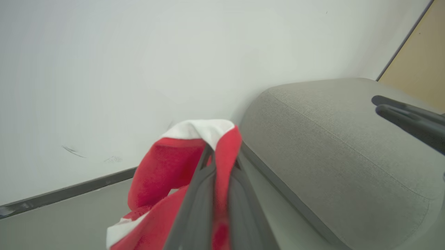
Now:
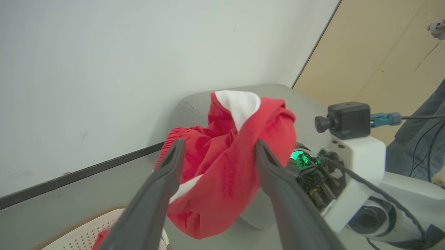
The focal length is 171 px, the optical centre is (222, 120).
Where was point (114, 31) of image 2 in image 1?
[211, 13]
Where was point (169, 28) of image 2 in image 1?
[262, 11]
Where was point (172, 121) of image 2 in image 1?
[251, 115]
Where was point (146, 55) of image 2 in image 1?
[235, 42]
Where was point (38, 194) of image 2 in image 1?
[127, 178]
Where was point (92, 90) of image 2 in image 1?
[184, 78]
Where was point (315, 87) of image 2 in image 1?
[406, 84]
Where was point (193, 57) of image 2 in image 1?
[280, 44]
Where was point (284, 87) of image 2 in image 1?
[373, 82]
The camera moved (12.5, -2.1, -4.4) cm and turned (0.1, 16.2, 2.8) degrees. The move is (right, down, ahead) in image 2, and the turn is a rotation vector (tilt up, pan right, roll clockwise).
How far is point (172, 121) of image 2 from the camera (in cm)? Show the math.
Same point in image 1: (251, 115)
Lens distortion: small
Without the rotation = (251, 115) rotated by (-0.1, -16.2, -2.8) degrees = (202, 115)
Disparity in x = 202 - 172 = 30 px
Pixels from centre = 202 - 222 = -20 px
Depth = (focal length × move right - pixels from centre × move ahead) / disparity = (171 × 12.5 - (-20) × (-4.4)) / 30 = (2137.5 - 88) / 30 = 2049.5 / 30 = 68.3 cm
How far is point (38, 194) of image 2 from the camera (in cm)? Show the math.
Same point in image 1: (127, 178)
Lens distortion: too large to triangulate
Estimated depth ≈ 49.8 cm
